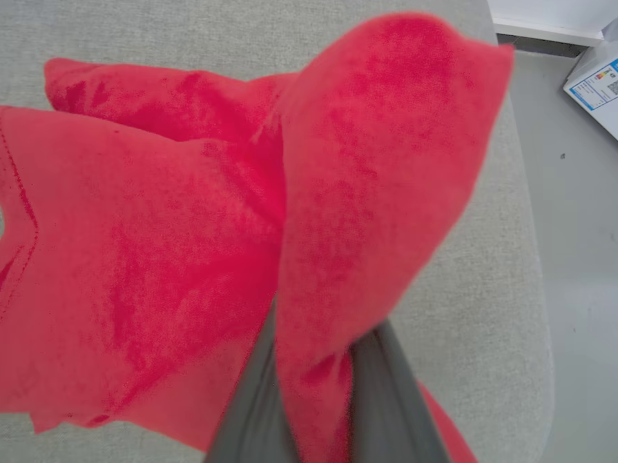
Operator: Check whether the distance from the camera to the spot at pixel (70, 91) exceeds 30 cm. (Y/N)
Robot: N.
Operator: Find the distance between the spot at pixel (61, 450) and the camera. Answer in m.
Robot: Roughly 0.164 m.
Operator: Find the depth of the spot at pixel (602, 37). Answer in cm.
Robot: Roughly 64.6 cm.
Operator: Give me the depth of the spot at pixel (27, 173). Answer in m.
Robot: Roughly 0.137 m.
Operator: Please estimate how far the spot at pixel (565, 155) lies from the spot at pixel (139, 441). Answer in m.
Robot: Roughly 0.909 m.
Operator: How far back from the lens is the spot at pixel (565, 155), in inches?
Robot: Roughly 28.6 in.
